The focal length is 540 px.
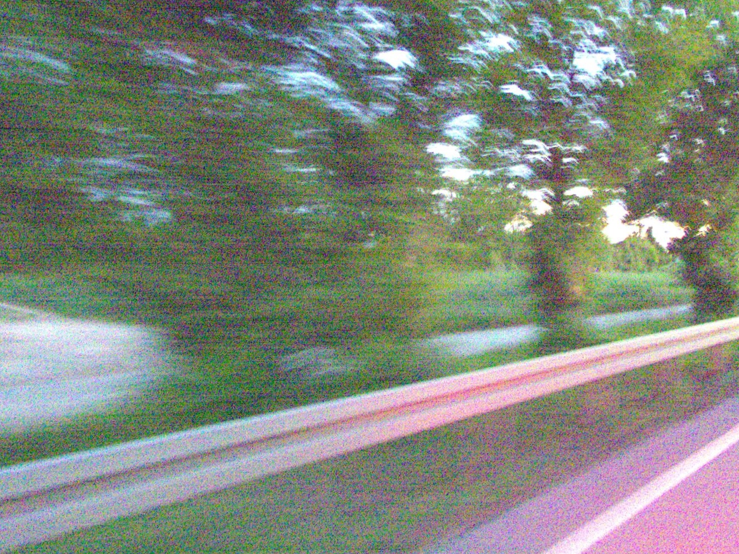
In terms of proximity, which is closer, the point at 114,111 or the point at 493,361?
the point at 114,111

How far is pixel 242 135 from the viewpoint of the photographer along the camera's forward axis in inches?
225

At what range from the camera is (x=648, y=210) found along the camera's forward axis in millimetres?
15868

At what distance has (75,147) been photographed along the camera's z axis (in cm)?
459

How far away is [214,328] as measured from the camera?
568cm

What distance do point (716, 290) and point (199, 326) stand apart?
16582mm

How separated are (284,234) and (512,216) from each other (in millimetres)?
4763

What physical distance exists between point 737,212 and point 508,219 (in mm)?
9990

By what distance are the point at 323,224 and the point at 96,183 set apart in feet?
8.06

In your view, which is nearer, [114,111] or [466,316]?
[114,111]

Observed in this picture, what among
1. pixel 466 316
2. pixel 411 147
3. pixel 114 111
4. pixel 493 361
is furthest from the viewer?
pixel 466 316

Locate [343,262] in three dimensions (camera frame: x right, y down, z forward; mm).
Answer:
(-323, -168, 6595)

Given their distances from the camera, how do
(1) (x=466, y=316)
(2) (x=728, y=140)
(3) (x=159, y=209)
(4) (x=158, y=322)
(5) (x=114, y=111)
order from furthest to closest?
1. (1) (x=466, y=316)
2. (2) (x=728, y=140)
3. (4) (x=158, y=322)
4. (3) (x=159, y=209)
5. (5) (x=114, y=111)

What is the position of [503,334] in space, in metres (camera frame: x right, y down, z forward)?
(4.49, 1.87, 18.47)

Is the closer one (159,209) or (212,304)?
(159,209)

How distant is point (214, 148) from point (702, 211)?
14.1 m

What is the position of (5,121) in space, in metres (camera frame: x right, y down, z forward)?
(-3.03, -1.25, 4.34)

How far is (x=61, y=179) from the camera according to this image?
4.73 metres

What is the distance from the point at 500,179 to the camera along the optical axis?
34.0 feet

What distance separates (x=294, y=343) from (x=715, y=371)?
254 inches

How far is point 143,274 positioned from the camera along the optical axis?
5.42 metres

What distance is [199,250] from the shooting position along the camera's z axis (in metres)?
5.45

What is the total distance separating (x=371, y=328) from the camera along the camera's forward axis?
6.47 meters
